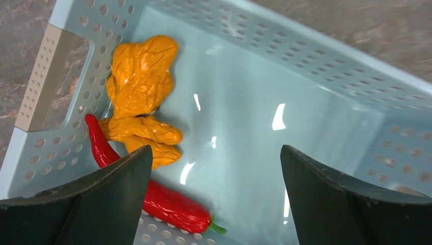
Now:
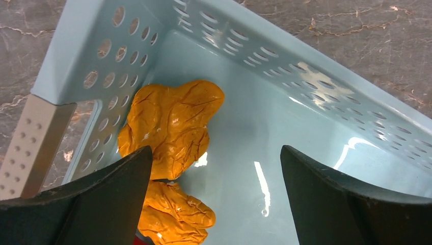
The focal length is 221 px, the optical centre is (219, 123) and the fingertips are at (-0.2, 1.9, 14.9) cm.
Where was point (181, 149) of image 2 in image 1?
[151, 87]
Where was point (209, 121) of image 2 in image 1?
[170, 66]
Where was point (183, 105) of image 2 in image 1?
[148, 53]
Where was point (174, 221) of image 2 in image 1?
[154, 143]
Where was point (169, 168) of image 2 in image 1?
[145, 103]
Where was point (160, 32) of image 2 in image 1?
[136, 5]
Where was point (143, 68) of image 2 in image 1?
[125, 31]
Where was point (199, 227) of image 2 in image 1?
[171, 143]
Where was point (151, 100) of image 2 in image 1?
[126, 53]
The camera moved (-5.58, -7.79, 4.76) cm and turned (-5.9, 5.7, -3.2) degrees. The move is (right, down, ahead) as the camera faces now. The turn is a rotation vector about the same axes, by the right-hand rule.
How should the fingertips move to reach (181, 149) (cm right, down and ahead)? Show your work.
Match in image 1: (151, 87)
Lens distortion: small
With the camera's turn undone = (151, 87) rotated by (5.9, -5.7, 3.2) degrees = (127, 57)
Disparity in y = 57 - 149 = -92 px
Pixels from centre = 57 - 123 = -66 px
Depth = (focal length * move down - pixels from centre * move ahead) / disparity = (221 * (-7.79) - (-66) * 4.76) / (-92) = (-1721.59 - (-314.16)) / (-92) = -1407.43 / (-92) = 15.3 cm
Right of the camera = (x - centre x) * depth / focal length = (181 - 219) * 15.3 / 221 = -2.6 cm
Down from the camera = (y - centre y) * depth / focal length = (149 - 123) * 15.3 / 221 = 1.8 cm
Offset = (right, down, depth) - fingertips = (-2.6, 1.8, 15.3) - (-0.2, 1.9, 14.9) = (-2.4, -0.1, 0.4) cm
Would the fingertips close on that exact spot? maybe
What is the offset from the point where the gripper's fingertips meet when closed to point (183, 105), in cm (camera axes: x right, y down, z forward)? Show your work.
Match in image 1: (148, 53)
Lens distortion: small
With the camera's turn undone = (148, 53) rotated by (5.9, -5.7, 3.2) degrees = (124, 19)
Disparity in y = 19 - 105 = -86 px
Pixels from centre = 19 - 123 = -104 px
Depth = (focal length * move down - pixels from centre * move ahead) / disparity = (221 * (-7.79) - (-104) * 4.76) / (-86) = (-1721.59 - (-495.04)) / (-86) = -1226.55 / (-86) = 14.3 cm
Right of the camera = (x - centre x) * depth / focal length = (183 - 219) * 14.3 / 221 = -2.3 cm
Down from the camera = (y - centre y) * depth / focal length = (105 - 123) * 14.3 / 221 = -1.2 cm
Offset = (right, down, depth) - fingertips = (-2.3, -1.2, 14.3) - (-0.2, 1.9, 14.9) = (-2.1, -3.1, -0.6) cm
Would the fingertips close on that exact spot? no
